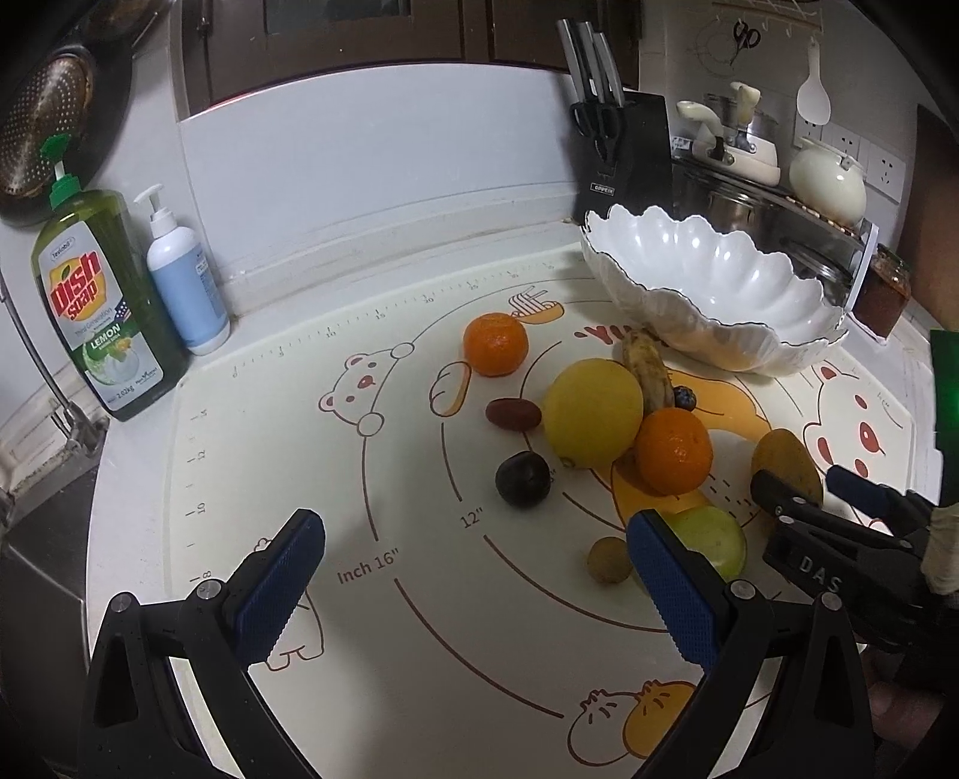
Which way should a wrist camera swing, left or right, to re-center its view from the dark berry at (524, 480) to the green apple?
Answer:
Right.
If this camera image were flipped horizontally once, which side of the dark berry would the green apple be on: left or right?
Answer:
Left.
